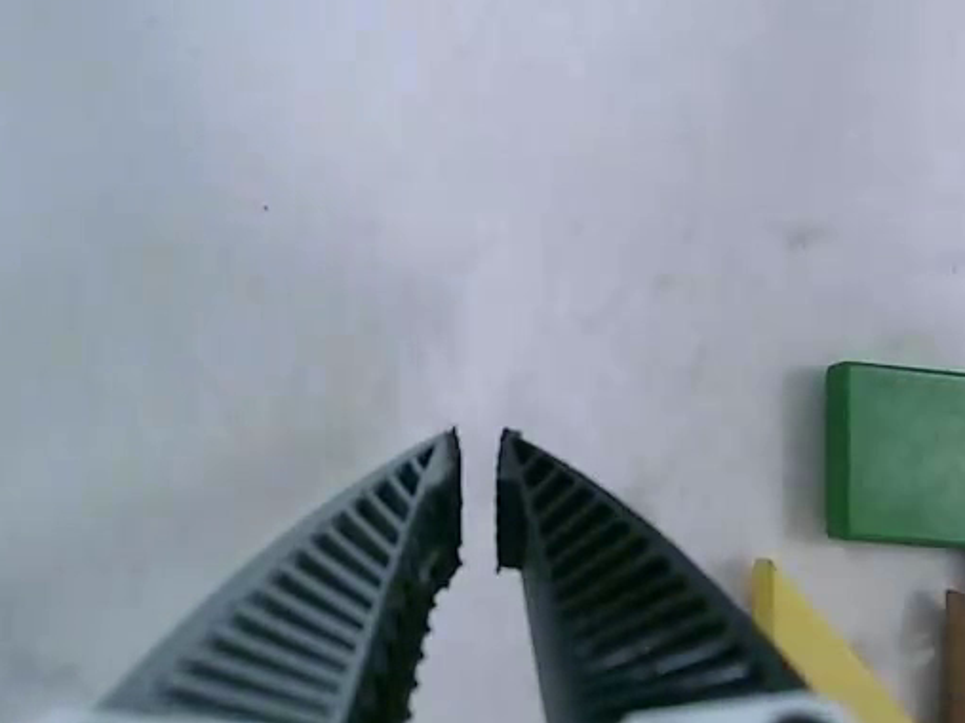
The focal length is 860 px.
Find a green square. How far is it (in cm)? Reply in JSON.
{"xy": [916, 438], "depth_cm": 16.7}
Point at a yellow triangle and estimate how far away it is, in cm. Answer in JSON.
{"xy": [836, 674], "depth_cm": 15.1}
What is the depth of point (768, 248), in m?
0.177
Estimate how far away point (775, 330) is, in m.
0.173
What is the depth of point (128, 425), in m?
0.159
